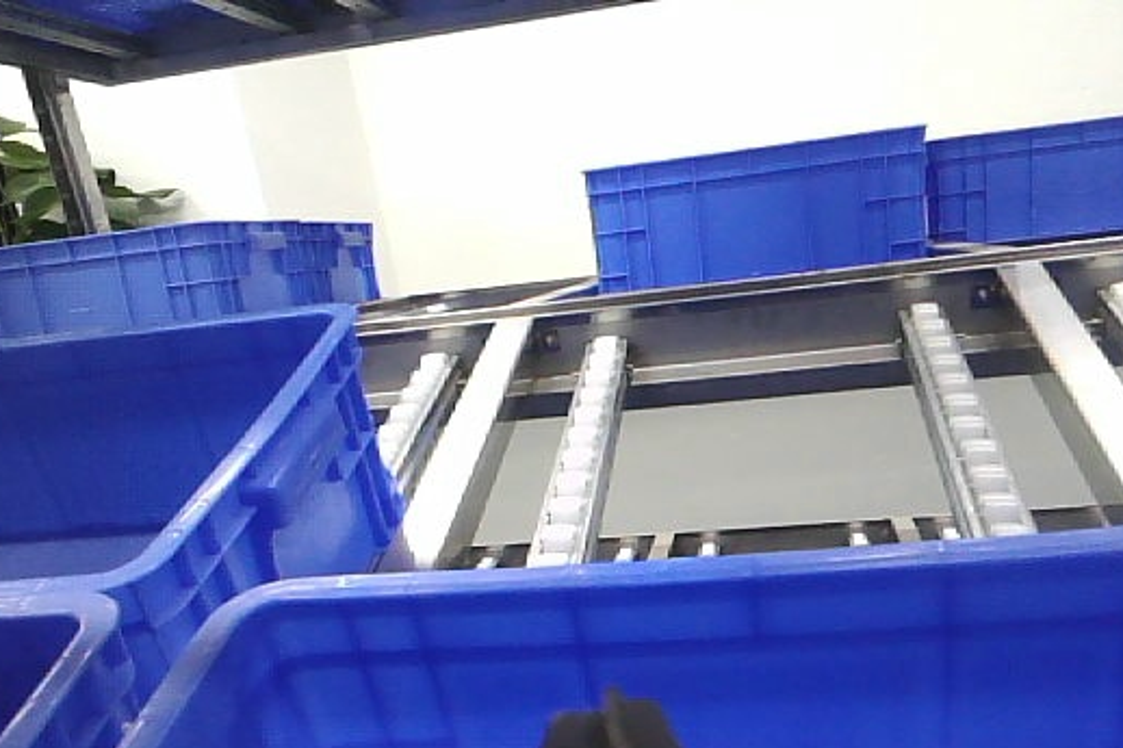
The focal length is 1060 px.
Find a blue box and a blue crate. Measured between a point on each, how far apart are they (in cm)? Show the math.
Blue box: pixel (59, 705), depth ≈ 39.9 cm
Blue crate: pixel (840, 200), depth ≈ 138.0 cm
Offset in the image plane ≈ 69.5 cm
Depth offset = 138.0 - 39.9 = 98.1 cm
Total distance = √(offset in the image plane² + depth offset²) = √(69.5² + 98.1²) = 120.2 cm
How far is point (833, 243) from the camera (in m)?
1.400
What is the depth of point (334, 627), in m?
0.435
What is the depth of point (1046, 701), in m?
0.413
